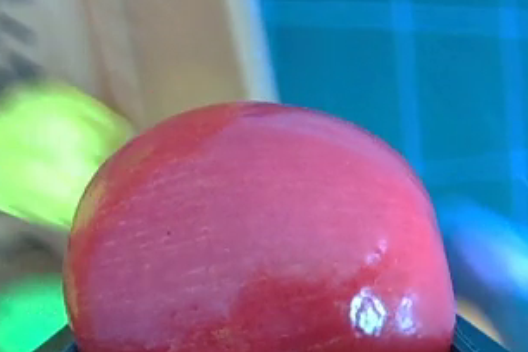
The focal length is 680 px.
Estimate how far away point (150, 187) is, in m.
0.111
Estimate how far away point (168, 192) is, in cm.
11.0
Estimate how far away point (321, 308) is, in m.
0.107
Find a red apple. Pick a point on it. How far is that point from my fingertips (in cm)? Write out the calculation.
Where the fingertips would meet: pixel (277, 318), depth ≈ 14.9 cm
Red apple: pixel (259, 290), depth ≈ 10.6 cm
Ahead = object depth - fingertip depth = 10.6 - 14.9 = -4.3 cm
Right of the fingertips ≈ -0.2 cm
Down from the fingertips ≈ -1.0 cm
Total distance = √(ahead² + right² + down²) = √((-4.3)² + (-0.2)² + (-1.0)²) = 4.4 cm
